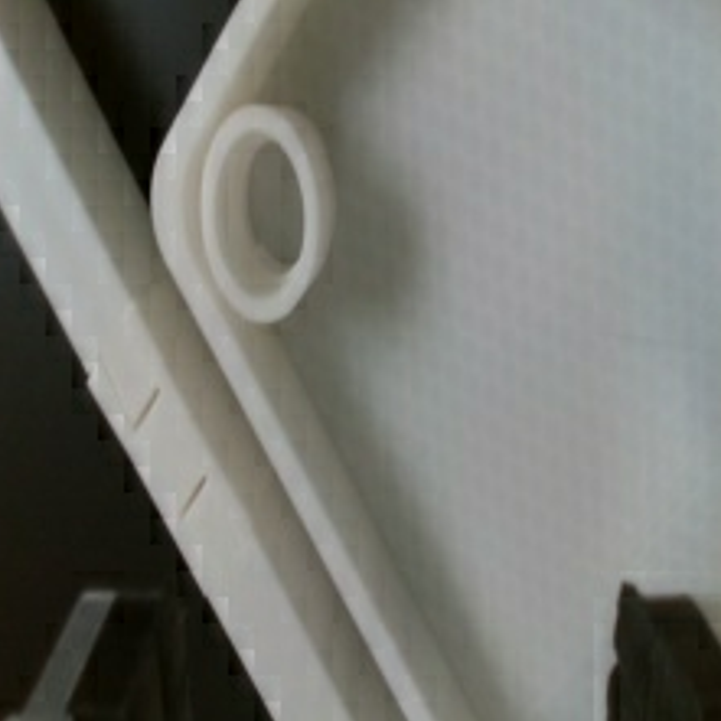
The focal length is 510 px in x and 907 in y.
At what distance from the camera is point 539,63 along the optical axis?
0.150 metres

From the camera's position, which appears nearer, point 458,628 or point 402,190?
point 402,190

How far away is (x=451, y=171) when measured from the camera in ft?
0.516

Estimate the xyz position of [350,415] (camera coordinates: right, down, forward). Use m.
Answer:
(-0.003, 0.011, 0.173)

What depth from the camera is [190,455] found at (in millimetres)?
156

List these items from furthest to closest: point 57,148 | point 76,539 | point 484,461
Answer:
point 76,539
point 484,461
point 57,148

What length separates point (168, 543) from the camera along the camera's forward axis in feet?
0.634

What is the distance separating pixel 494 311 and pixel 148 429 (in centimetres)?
10.8

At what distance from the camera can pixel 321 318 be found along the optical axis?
169mm

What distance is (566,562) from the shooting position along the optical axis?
0.171m

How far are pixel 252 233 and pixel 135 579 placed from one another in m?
0.092

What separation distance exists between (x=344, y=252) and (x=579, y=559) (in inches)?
3.78

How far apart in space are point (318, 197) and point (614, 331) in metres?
0.094

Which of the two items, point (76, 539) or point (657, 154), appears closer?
point (657, 154)

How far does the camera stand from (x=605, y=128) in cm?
15.0

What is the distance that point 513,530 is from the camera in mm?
172

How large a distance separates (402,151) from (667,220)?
79 mm

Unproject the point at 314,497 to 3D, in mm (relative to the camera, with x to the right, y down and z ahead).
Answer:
(-13, 23, 152)

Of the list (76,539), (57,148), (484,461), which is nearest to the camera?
(57,148)

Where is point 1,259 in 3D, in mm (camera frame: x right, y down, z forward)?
(-128, -20, 185)

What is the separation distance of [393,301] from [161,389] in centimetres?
7.2

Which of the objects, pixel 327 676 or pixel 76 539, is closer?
pixel 327 676

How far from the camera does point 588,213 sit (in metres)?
0.154
